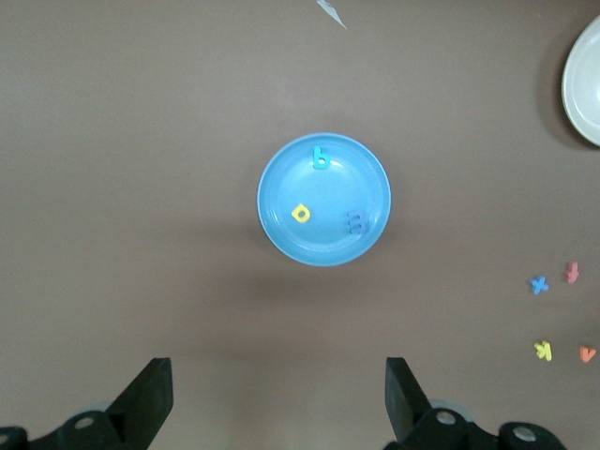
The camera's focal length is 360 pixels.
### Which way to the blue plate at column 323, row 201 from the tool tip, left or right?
right

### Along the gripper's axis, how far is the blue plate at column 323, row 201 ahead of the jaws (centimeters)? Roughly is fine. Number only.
40

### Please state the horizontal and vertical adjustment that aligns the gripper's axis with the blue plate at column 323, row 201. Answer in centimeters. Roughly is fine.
right 4 and up 7

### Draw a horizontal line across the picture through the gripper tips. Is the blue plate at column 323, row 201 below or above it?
above

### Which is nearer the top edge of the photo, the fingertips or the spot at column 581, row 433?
the fingertips

